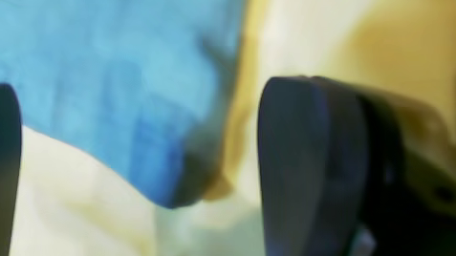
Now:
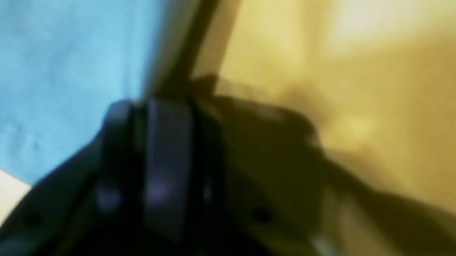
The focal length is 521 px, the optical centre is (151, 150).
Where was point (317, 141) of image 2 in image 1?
moved
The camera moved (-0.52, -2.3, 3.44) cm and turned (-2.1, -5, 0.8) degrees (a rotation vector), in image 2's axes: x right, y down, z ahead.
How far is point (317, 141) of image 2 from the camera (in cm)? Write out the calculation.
Match in image 1: it moved, so can't triangulate
Depth ≈ 11.3 cm
